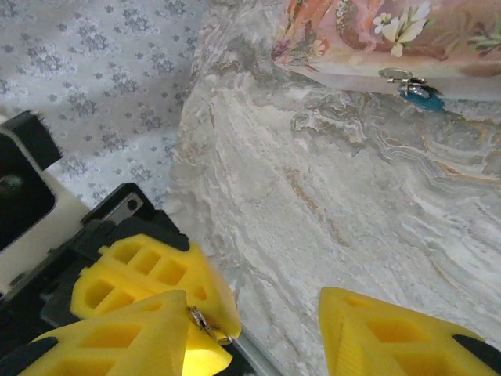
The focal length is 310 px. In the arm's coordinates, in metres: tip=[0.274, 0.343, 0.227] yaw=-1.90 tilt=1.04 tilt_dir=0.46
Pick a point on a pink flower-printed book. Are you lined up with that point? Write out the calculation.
Pink flower-printed book: at (338, 42)
Spot straight below the gripper: (471, 269)
Offset right in the picture ≈ -0.035 m
Offset up in the picture ≈ 0.167 m
Picture right, in the arm's axes = (cos(yaw), sin(yaw)) = (cos(-1.90), sin(-1.90)) = (-0.323, -0.946)
Picture up, in the arm's axes = (-sin(yaw), cos(yaw)) = (0.946, -0.323)
Move = offset right · picture right + offset up · picture up = -0.035 · (-0.323, -0.946) + 0.167 · (0.946, -0.323) = (0.169, -0.021) m
New position = tip + move = (0.274, 0.343) + (0.169, -0.021) = (0.443, 0.322) m
Length of the move = √(0.169² + (-0.021)²) = 0.170 m
Lined up (within 0.02 m)? 0.170 ≥ 0.02, so no
